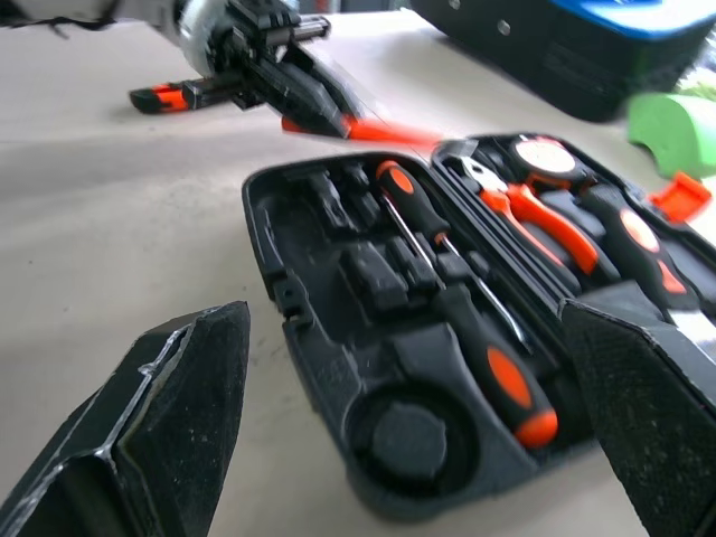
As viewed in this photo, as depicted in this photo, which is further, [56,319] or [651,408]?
[56,319]

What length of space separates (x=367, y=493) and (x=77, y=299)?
193mm

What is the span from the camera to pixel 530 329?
234 mm

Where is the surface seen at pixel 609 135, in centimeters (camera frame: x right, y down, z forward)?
(25.3, -13.5, 43.4)

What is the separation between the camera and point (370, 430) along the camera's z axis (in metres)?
0.192

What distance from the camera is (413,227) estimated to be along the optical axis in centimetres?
28.3

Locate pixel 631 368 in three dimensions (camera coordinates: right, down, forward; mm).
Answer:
(46, 16, 72)

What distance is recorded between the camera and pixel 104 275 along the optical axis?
261 mm

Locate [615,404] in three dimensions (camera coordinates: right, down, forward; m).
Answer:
(0.046, 0.023, 0.077)

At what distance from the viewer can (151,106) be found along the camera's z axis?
39.0 cm

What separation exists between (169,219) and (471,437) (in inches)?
9.20

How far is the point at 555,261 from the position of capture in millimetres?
254

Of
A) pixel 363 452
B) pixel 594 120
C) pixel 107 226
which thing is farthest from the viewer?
pixel 594 120

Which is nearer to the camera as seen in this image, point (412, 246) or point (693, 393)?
point (693, 393)

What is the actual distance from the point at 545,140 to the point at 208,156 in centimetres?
27.0

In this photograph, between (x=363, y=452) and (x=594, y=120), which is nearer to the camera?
(x=363, y=452)

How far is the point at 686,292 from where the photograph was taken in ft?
0.812

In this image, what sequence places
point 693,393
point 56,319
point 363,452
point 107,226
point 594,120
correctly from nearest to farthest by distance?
point 693,393, point 363,452, point 56,319, point 107,226, point 594,120

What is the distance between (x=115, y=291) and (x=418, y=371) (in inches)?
7.02

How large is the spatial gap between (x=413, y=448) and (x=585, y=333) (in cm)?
12.0

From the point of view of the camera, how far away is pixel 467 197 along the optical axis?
29.2 cm

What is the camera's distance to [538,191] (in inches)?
12.57

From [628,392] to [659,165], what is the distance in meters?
0.405
